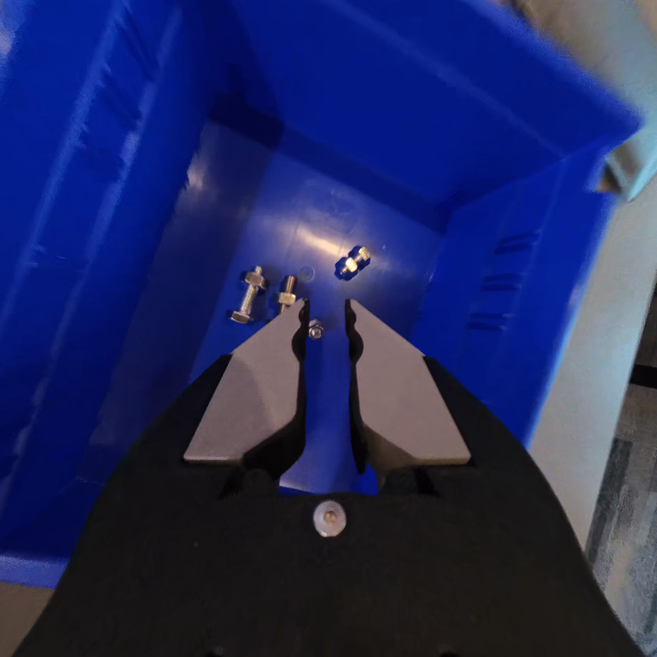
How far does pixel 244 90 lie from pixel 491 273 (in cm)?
18.6

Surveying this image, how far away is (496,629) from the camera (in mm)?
38

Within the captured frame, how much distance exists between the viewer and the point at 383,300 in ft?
0.686

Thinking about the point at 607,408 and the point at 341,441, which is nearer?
the point at 341,441

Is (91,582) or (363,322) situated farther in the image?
(363,322)

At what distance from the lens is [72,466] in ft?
0.540

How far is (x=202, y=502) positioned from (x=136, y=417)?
15.9 centimetres

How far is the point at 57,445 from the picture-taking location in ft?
0.477

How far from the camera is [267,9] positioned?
0.402ft

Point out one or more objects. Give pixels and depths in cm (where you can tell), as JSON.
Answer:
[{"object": "blue bin", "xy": [106, 248], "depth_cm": 13.2}, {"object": "small loose nut", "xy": [316, 330]}]

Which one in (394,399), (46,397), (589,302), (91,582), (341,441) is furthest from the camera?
(589,302)

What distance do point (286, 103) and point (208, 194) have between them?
7.3cm

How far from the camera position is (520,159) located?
0.152m

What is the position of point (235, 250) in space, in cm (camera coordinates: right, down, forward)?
(-6.2, -5.2, 18.4)

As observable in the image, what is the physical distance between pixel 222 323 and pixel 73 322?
7.5 cm

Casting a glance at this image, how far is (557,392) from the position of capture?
0.810 ft

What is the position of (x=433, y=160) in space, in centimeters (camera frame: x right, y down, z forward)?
(6.6, -10.6, 17.3)

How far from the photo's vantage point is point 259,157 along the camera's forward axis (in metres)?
0.184
